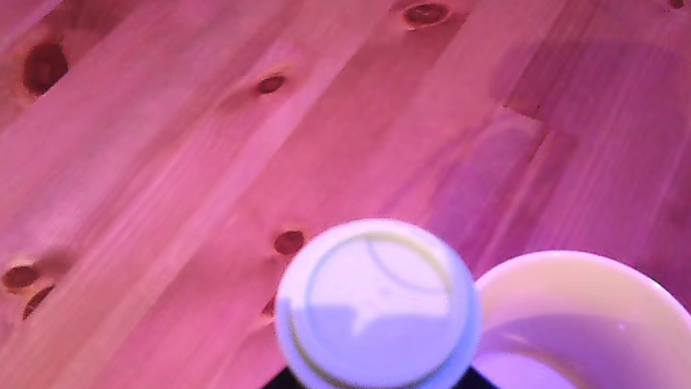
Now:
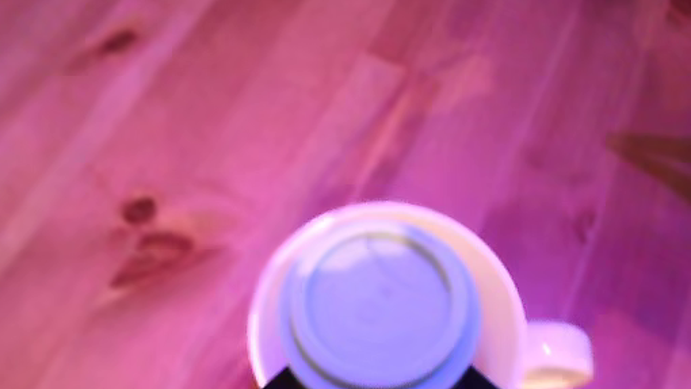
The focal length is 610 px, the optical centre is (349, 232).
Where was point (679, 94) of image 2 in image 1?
out of view
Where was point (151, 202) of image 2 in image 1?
[300, 235]
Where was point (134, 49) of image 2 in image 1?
[285, 92]
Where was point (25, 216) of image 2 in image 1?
[184, 240]
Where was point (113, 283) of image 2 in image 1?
[265, 310]
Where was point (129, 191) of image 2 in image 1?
[280, 223]
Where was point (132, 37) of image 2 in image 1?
[282, 80]
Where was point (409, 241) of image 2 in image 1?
moved
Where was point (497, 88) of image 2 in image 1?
[636, 147]
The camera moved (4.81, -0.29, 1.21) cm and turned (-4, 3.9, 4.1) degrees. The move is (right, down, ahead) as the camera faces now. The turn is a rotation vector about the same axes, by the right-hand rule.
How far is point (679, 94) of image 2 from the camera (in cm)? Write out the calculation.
In image 1: out of view, so can't triangulate
Depth ≈ 31.7 cm
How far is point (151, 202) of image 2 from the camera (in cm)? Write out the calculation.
In image 1: (300, 235)
Lens distortion: small
Corrected for the turn = (300, 235) rotated by (4, -3.9, -4.1) degrees = (257, 197)
Disparity in x = 257 − 151 = 106 px
Pixels from centre = 257 − 349 = -92 px
Depth = (focal length × move right − pixels from centre × move ahead) ÷ disparity = (610 × 4.81 − (-92) × 1.21) ÷ 106 = (2934.1 − (-111.32)) ÷ 106 = 3045.42 ÷ 106 = 28.7 cm
